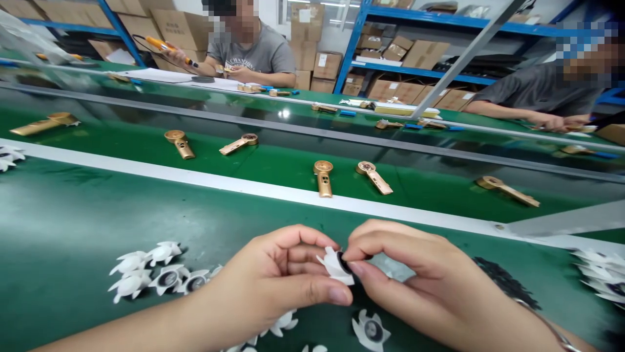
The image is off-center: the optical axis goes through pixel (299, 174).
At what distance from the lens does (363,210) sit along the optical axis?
0.281 m

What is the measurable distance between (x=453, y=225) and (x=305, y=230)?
0.299 m

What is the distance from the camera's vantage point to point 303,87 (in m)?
1.922

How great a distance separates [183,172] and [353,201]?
361 mm

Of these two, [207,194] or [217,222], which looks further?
[207,194]

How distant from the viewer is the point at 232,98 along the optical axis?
84.8 centimetres

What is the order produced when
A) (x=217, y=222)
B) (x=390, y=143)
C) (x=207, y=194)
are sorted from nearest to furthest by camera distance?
(x=217, y=222)
(x=207, y=194)
(x=390, y=143)

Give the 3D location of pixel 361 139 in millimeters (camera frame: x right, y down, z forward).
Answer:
(235, -177, 573)

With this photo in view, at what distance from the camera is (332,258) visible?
0.125 m

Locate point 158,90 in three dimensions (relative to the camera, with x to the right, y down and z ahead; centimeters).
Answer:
(-70.6, -55.9, 75.4)

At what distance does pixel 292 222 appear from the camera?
0.264 meters

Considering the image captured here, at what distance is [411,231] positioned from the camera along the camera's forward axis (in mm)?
122

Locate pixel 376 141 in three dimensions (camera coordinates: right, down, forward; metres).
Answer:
(0.287, -0.166, 0.567)

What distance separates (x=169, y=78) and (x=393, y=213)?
4.122 ft

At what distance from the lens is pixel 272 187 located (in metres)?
0.312

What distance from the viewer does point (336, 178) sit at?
381mm

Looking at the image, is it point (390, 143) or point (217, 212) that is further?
point (390, 143)

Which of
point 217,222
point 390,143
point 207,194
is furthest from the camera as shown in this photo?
point 390,143

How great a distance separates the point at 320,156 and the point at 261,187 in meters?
0.216

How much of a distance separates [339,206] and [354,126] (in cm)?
184.5

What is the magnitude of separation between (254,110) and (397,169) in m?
1.203

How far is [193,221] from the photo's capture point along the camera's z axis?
24.9 centimetres
